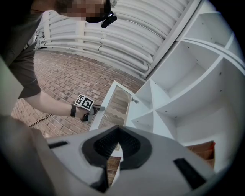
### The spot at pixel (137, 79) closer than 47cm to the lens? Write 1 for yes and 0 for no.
0

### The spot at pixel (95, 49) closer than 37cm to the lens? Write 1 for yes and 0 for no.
0

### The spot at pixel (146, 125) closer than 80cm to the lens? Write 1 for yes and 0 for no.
1

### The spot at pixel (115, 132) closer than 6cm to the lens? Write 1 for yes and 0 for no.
0

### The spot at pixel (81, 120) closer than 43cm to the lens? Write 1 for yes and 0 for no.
1

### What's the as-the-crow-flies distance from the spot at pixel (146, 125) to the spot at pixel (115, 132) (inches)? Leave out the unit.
20.7

